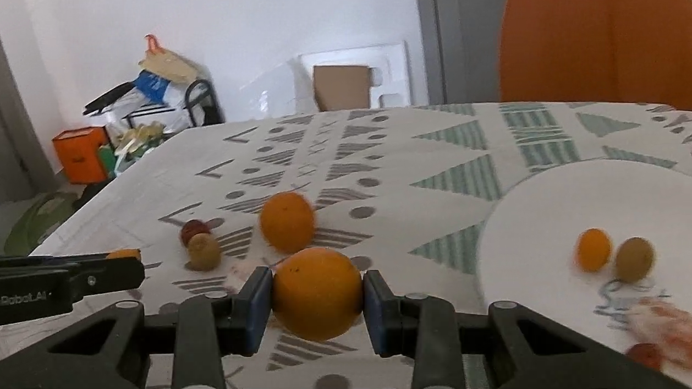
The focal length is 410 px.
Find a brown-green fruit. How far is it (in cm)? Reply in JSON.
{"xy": [636, 256], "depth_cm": 18.4}
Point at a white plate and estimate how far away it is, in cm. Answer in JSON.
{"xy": [578, 191], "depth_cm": 24.0}
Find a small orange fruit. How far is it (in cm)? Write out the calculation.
Position in the image: (318, 286)
Edges: (317, 247), (317, 341)
Size in pixels = 341 - 247 = 94 px
Physical size ~ 3.0 cm
Distance = focal length * physical size / size in pixels = 410 * 3.0 / 94 = 13.1 cm
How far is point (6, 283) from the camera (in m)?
0.125
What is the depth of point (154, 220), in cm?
37.5
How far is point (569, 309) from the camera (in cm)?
19.3
